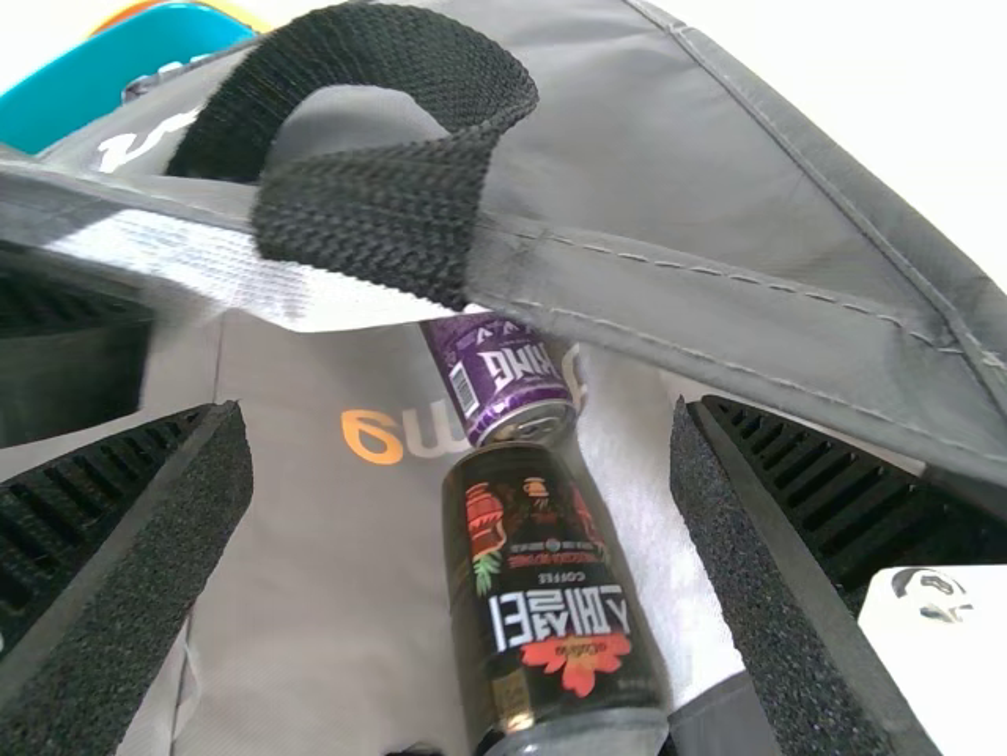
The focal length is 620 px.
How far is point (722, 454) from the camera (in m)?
0.09
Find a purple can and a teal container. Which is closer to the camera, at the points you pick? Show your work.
Purple can: at (509, 392), depth ≈ 28.5 cm
Teal container: at (79, 87), depth ≈ 54.6 cm
Depths: 28.5 < 54.6
Answer: purple can
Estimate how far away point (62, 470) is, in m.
0.09
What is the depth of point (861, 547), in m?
0.07
